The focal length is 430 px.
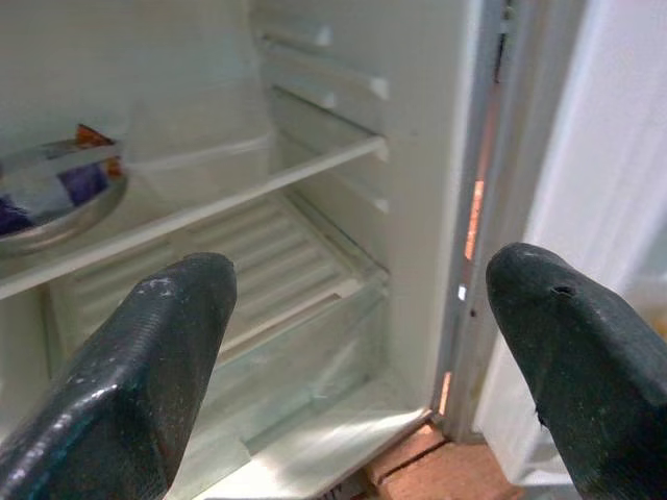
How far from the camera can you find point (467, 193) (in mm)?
400

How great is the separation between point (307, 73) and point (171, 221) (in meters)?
0.257

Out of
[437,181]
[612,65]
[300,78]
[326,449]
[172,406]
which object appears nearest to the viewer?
[172,406]

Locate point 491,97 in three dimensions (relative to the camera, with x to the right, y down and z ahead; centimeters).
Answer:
(11.7, -12.2, 32.8)

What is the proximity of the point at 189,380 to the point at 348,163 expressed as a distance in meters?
0.470

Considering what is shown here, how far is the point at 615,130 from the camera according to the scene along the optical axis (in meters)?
0.261

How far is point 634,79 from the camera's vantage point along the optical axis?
0.240 m

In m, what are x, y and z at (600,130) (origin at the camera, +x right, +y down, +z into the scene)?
(0.167, -0.080, 0.270)

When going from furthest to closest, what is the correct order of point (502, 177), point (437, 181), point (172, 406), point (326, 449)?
point (326, 449)
point (437, 181)
point (502, 177)
point (172, 406)

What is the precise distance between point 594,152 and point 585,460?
26.6 cm

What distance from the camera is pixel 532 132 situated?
1.047ft

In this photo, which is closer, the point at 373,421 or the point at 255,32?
the point at 255,32

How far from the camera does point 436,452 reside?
697 mm

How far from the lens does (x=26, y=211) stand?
34.6 cm

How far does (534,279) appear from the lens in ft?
0.276

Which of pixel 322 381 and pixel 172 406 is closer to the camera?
pixel 172 406

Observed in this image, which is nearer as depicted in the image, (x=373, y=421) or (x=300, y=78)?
(x=300, y=78)

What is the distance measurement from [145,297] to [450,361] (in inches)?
21.11

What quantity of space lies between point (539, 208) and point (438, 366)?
30.6cm

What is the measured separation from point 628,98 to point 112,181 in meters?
0.390

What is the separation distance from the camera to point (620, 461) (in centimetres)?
6.2

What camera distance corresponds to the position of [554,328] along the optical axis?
0.249ft

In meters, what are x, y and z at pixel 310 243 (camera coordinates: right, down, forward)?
(-0.041, -0.016, 0.600)
